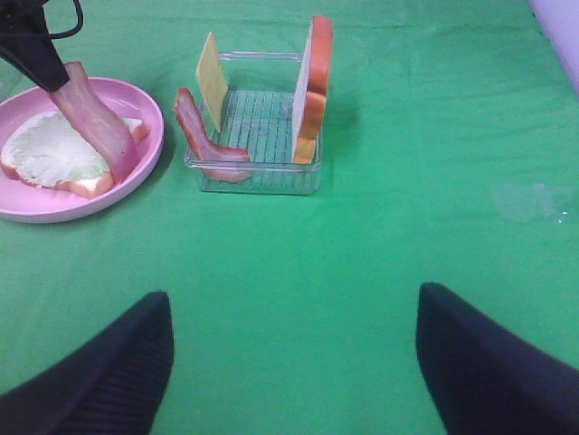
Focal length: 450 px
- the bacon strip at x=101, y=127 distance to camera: 44.4 cm
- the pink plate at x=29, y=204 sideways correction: 25.1 cm left
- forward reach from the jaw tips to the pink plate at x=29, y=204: 32.5 cm
